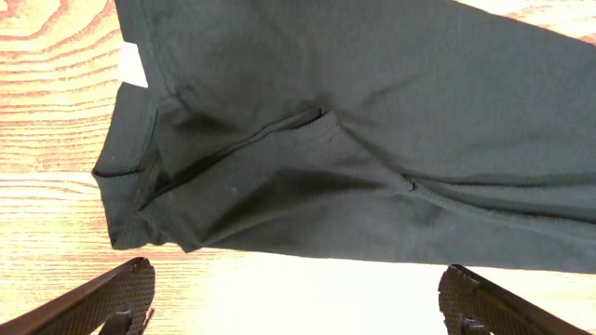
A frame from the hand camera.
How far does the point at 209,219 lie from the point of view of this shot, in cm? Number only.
24.9
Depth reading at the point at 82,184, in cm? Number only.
23.9
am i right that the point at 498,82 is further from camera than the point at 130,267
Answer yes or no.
yes
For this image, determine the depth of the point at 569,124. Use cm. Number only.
23.5
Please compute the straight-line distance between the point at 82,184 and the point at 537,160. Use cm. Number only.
36.6
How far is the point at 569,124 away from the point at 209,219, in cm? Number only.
29.6
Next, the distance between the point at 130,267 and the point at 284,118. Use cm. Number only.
16.4
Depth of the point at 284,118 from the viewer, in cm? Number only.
23.0
